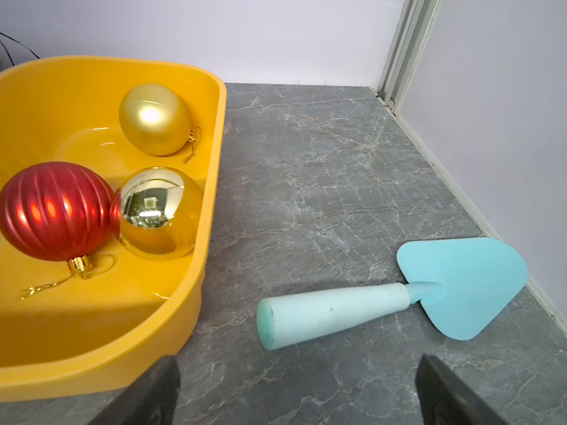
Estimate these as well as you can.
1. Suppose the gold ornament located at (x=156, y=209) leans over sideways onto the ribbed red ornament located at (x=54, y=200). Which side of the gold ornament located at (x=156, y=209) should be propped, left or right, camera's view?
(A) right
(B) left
(B)
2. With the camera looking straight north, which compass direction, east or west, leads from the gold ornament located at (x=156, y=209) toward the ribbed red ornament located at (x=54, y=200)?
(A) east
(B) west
(B)
